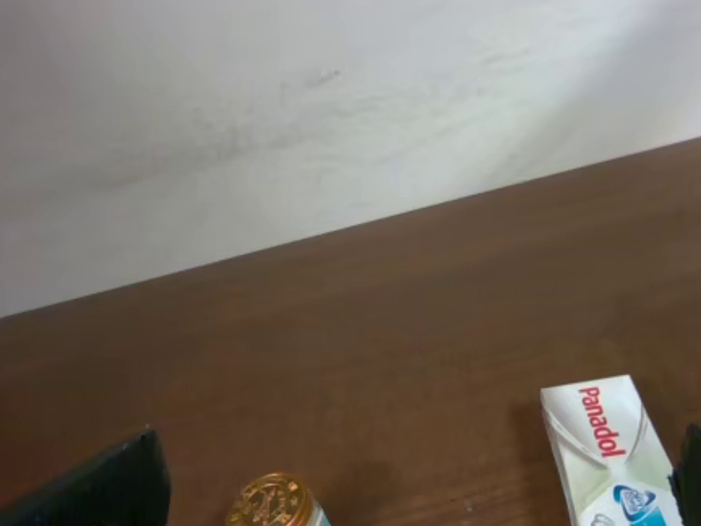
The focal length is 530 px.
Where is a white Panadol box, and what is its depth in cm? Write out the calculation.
Pixel: (610, 457)
Edge pixels: (564, 487), (668, 461)
Size in the image = √((668 − 564)² + (487 − 461)²) = 107 px
True size ≈ 4.9 cm
Depth = focal length × true size / size in the image = 530 × 4.9 / 107 = 24.3 cm
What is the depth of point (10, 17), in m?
0.512
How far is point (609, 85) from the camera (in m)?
0.589
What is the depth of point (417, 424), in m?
0.338
